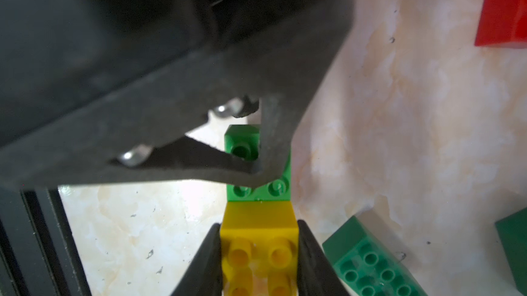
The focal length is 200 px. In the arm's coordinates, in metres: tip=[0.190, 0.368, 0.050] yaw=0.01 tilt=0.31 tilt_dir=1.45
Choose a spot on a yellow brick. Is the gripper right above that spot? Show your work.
Yellow brick: at (260, 232)
Going straight down, the gripper lands at: (262, 235)
Error right in the image: about -0.002 m
Error up in the image: about 0.011 m
Image right, in the arm's axes = (cos(yaw), sin(yaw)) = (cos(0.01), sin(0.01)) = (1.000, 0.010)
Image up, in the arm's axes = (-sin(yaw), cos(yaw)) = (-0.010, 1.000)
Move = error right * image right + error up * image up = -0.002 * (1.000, 0.010) + 0.011 * (-0.010, 1.000) = (-0.002, 0.011) m
Goal = tip + move = (0.190, 0.368) + (-0.002, 0.011) = (0.188, 0.379) m
Length of the move = sqrt((-0.002)^2 + 0.011^2) = 0.011 m
Lined up (within 0.02 m)? 0.011 < 0.02, so yes
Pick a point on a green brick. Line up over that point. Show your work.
Green brick: at (365, 264)
Going straight down, the gripper lands at: (262, 235)
Error right in the image: about 0.066 m
Error up in the image: about -0.039 m
Image right, in the arm's axes = (cos(yaw), sin(yaw)) = (cos(0.01), sin(0.01)) = (1.000, 0.010)
Image up, in the arm's axes = (-sin(yaw), cos(yaw)) = (-0.010, 1.000)
Move = error right * image right + error up * image up = 0.066 * (1.000, 0.010) + (-0.039) * (-0.010, 1.000) = (0.066, -0.038) m
Goal = tip + move = (0.190, 0.368) + (0.066, -0.038) = (0.256, 0.330) m
Length of the move = sqrt(0.066^2 + (-0.038)^2) = 0.076 m
Lined up already (within 0.02 m)? 0.076 >= 0.02, so no
